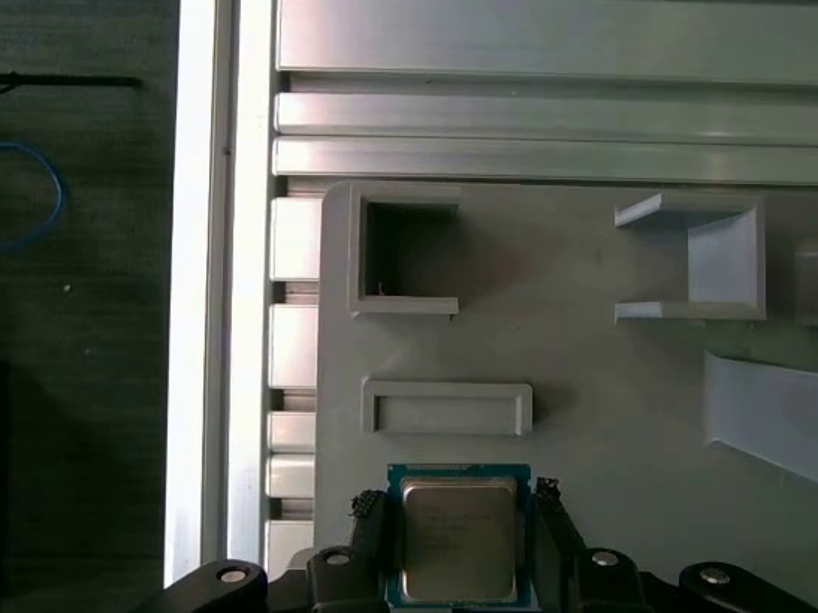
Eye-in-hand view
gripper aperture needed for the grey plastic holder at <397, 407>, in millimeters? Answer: Around 18mm.
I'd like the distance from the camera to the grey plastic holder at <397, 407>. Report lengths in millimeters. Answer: Around 205mm.
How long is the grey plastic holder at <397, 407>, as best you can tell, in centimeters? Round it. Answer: Around 6cm.
